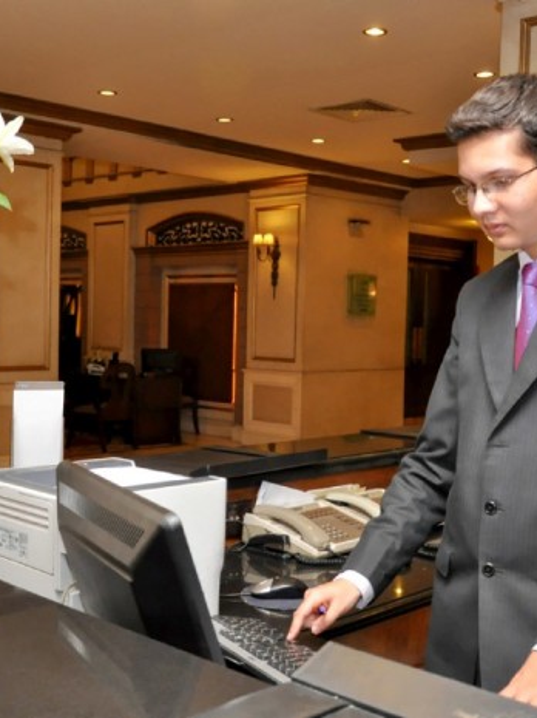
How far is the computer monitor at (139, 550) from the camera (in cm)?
97.9
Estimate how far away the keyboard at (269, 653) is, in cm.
146.2
